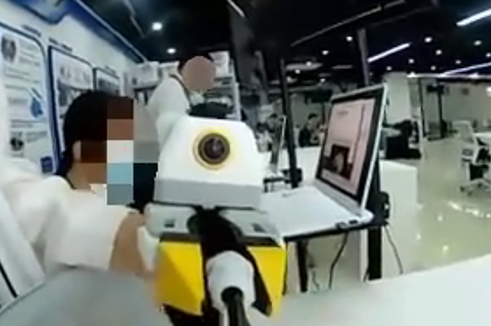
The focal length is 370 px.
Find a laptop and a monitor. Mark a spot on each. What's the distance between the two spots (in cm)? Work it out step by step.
Laptop: pixel (328, 205), depth: about 76.6 cm
Monitor: pixel (348, 153), depth: about 75.4 cm
Offset across the image: about 11.8 cm
Depth offset = 76.6 - 75.4 = 1.2 cm
Straight-line distance = sqrt(offset across the image^2 + depth offset^2) = sqrt(11.8^2 + 1.2^2) = 11.9 cm
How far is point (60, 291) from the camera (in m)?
0.294
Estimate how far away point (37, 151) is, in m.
2.226
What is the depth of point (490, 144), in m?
3.481
